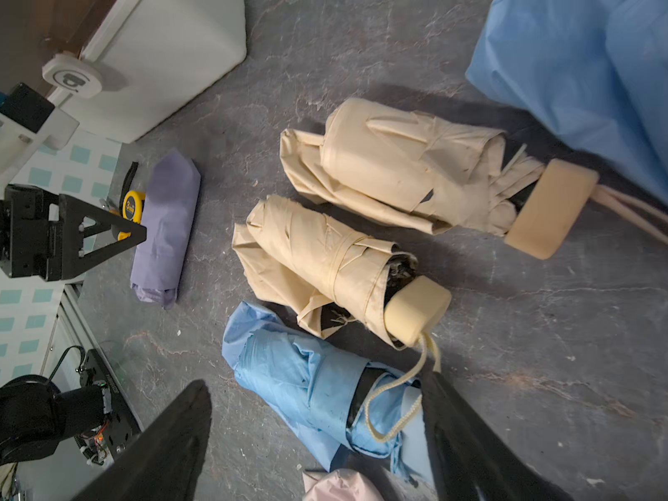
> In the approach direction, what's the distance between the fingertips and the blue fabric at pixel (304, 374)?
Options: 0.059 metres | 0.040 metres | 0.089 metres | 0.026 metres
0.089 metres
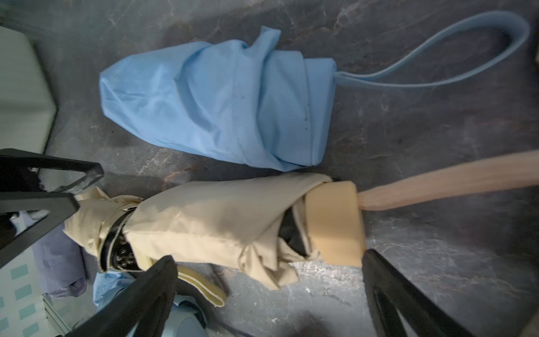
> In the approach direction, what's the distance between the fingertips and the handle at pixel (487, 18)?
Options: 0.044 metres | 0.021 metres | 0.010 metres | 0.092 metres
0.044 metres
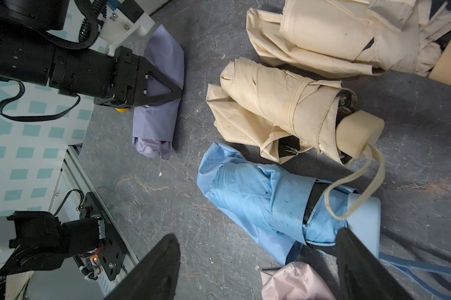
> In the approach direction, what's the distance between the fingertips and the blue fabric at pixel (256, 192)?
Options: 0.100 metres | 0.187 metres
0.100 metres
